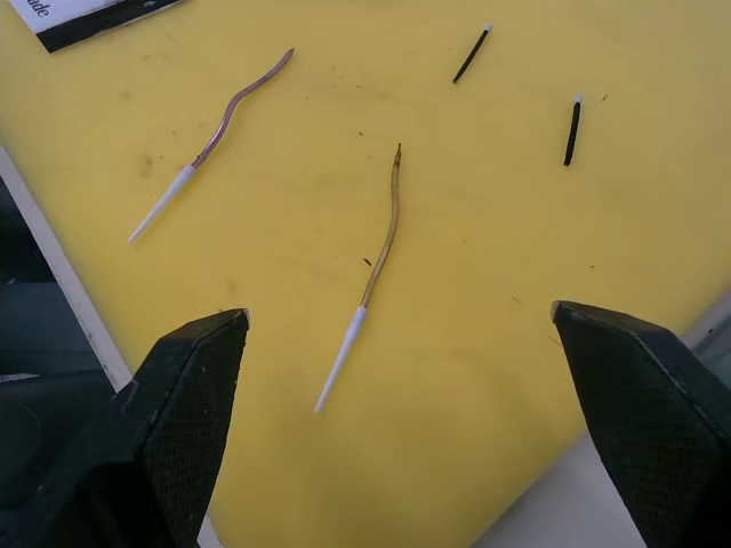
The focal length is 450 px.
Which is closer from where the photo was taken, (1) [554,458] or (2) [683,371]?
(2) [683,371]

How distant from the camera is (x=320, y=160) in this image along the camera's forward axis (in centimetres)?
21.4

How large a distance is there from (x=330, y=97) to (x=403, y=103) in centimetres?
3.9

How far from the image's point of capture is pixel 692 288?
20.7 cm

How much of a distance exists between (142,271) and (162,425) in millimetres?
141

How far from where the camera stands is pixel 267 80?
0.232 m

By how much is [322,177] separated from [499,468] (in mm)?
145

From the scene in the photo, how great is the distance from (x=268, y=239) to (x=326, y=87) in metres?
0.094

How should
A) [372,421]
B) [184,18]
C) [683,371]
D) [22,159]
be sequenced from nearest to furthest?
1. [683,371]
2. [372,421]
3. [22,159]
4. [184,18]

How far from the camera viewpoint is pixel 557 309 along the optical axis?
0.102 meters

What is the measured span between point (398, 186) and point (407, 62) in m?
0.085

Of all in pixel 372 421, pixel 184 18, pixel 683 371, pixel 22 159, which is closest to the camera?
pixel 683 371

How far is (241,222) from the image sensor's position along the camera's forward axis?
0.197m

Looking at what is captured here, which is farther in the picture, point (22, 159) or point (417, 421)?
point (22, 159)

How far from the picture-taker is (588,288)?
0.656 feet

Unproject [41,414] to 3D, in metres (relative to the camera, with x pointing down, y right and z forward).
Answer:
(0.102, -0.225, 0.309)

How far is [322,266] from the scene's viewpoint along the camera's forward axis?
19.1cm

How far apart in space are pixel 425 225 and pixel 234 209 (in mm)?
86

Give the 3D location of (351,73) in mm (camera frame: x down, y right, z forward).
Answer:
(-106, -6, 240)

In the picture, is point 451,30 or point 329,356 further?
point 451,30

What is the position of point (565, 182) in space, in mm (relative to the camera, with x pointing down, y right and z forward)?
(-44, 103, 223)

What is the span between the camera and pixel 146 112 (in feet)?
0.714

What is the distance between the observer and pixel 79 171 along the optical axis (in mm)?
201
